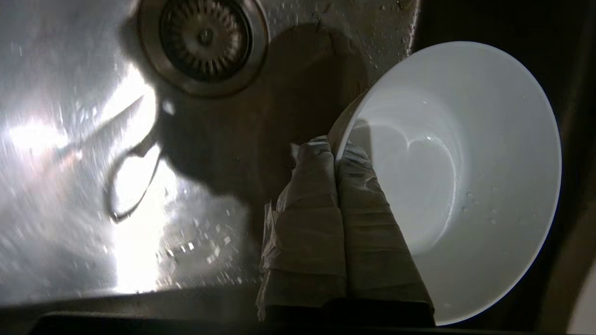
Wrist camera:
Work out how far pixel (148, 209) is from the camera's viewpoint. [centimetres] Use a full sentence.
Answer:
The camera is separated from pixel (148, 209) by 30.2 centimetres.
Distance of pixel (230, 304) relative to pixel (148, 209) in centimetres? Use a full sentence.
Answer:
Pixel (230, 304) lies at a distance from pixel (148, 209) of about 13.7 centimetres.
depth of pixel (200, 279)
[centimetres] Use a full sentence.
Answer:
From the viewpoint of this photo, pixel (200, 279) is 32.6 centimetres away.
